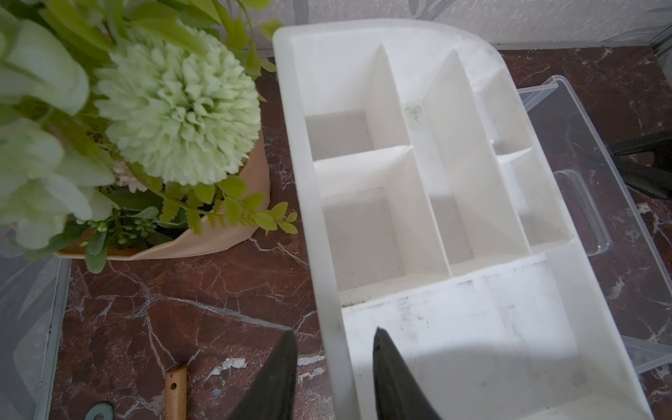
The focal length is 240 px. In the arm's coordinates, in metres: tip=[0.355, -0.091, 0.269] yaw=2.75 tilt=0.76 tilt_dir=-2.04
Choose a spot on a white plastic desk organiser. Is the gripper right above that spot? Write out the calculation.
White plastic desk organiser: at (454, 320)
Where the gripper would land: (335, 341)
Gap right in the picture ≈ 0.081 m
Gap up in the picture ≈ 0.000 m
Picture right, in the arm's axes = (cos(yaw), sin(yaw)) = (cos(2.75), sin(2.75)) = (-0.924, 0.382)
Picture up, in the arm's axes = (-sin(yaw), cos(yaw)) = (-0.382, -0.924)
Move = gap right × picture right + gap up × picture up = 0.081 × (-0.924, 0.382) + 0.000 × (-0.382, -0.924) = (-0.075, 0.031) m
New position = tip + move = (0.355, -0.091) + (-0.075, 0.031) = (0.280, -0.060) m
Length of the move = √((-0.075)² + 0.031²) = 0.081 m
Lined up (within 0.02 m)? 0.081 ≥ 0.02, so no
